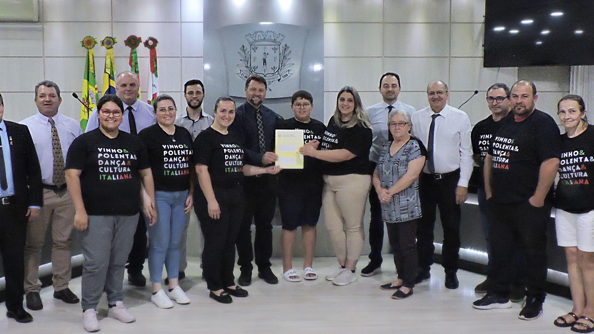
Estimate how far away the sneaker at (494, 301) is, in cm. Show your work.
Edge pixels: (472, 304), (511, 301)
Real span parallel to the image plane ~ 29.1 cm
Span in the image = sqrt((511 - 472)**2 + (304 - 301)**2) = 39 px
Focal length ~ 600 px
Depth = focal length * real span / span in the image = 600 * 29.1 / 39 = 447.7 cm
